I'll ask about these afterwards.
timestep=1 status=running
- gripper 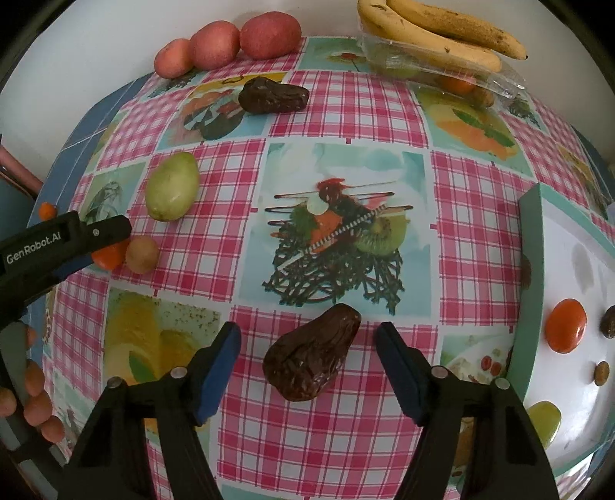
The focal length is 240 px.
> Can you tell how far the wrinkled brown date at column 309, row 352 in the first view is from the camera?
3.9 inches.
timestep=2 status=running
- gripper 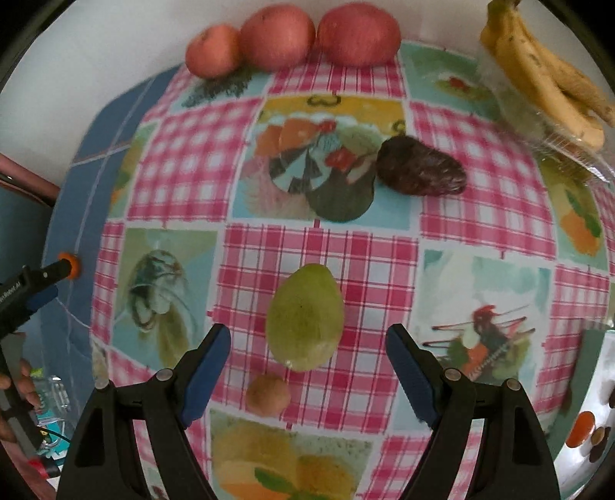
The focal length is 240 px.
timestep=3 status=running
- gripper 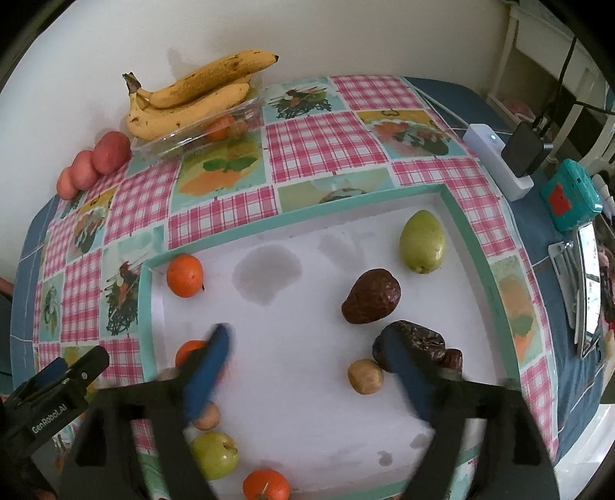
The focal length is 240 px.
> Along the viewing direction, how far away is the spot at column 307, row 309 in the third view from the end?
The spot at column 307, row 309 in the third view from the end sits about 5.1 inches away.
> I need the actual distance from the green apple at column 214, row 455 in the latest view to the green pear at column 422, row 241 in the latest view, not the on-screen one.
Best guess: 8.6 inches.
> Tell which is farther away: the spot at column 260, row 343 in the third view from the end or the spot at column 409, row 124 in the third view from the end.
The more distant is the spot at column 409, row 124 in the third view from the end.
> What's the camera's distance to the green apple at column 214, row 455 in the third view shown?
Roughly 4.6 inches from the viewpoint.
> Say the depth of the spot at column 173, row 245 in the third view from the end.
Approximately 5.9 inches.
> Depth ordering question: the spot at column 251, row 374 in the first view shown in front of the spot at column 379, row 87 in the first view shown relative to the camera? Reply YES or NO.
YES
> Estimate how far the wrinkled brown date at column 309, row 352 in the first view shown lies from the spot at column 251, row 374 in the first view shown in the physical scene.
Looks like 1.9 inches.
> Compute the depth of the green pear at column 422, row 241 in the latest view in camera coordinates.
Approximately 6.3 inches.
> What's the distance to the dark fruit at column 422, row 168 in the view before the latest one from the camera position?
Roughly 4.1 inches from the viewpoint.
